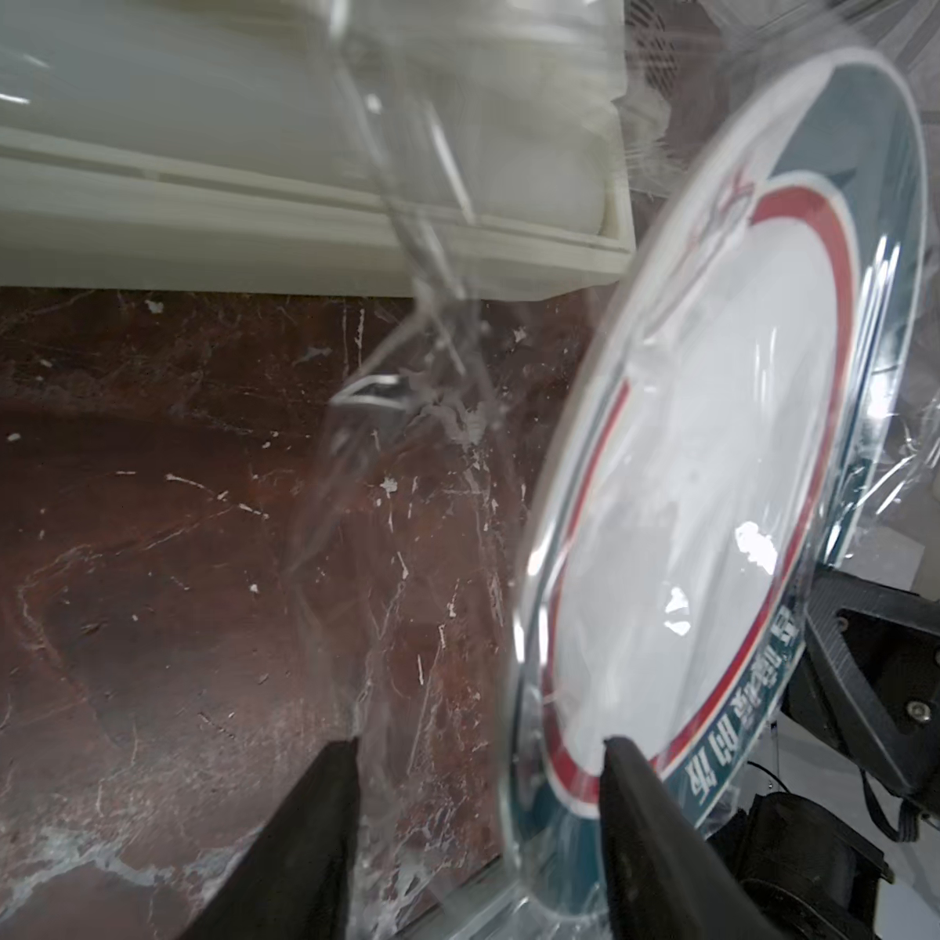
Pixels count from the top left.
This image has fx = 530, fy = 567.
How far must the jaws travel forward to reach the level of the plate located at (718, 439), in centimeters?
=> 4.7
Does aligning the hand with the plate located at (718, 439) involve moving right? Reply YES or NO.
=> YES
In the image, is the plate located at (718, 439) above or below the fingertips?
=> above
